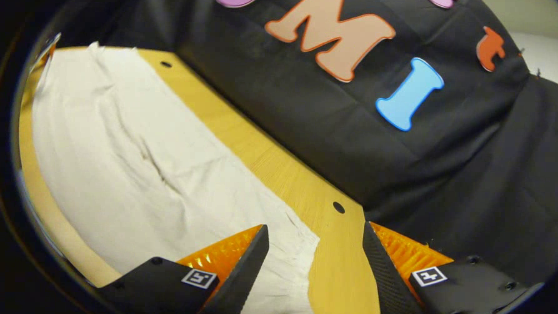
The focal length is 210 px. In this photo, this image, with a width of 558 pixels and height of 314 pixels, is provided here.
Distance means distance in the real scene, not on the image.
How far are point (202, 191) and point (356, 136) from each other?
1.731 ft

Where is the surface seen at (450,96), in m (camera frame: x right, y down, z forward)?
(0.633, -0.253, 0.510)

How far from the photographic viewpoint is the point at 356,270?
38.9cm

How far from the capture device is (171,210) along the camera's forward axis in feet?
0.811

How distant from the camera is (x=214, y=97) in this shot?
27.41 inches

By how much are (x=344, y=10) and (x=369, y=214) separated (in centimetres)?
92.7

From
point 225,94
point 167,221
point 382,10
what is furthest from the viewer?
point 225,94

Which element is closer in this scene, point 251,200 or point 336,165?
point 251,200

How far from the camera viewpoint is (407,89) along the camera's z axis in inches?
20.95

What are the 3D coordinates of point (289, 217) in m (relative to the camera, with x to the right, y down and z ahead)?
(0.020, 0.155, 0.434)

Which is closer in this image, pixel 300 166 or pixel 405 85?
pixel 405 85

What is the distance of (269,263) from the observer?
0.282 meters

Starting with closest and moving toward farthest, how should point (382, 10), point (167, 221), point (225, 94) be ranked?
point (167, 221), point (382, 10), point (225, 94)

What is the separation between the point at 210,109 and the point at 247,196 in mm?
377

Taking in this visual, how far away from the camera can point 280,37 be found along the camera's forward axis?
1.732 ft

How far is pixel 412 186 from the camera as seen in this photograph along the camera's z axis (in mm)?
711

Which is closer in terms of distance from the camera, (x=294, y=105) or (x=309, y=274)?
(x=309, y=274)

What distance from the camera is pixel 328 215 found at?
1.843ft

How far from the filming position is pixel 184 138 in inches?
16.03

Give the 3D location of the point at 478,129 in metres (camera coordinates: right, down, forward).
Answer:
(0.863, -0.120, 0.538)

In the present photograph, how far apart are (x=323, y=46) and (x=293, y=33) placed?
10.8cm

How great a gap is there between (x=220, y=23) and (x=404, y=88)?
0.704 metres

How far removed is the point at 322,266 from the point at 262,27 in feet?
2.504
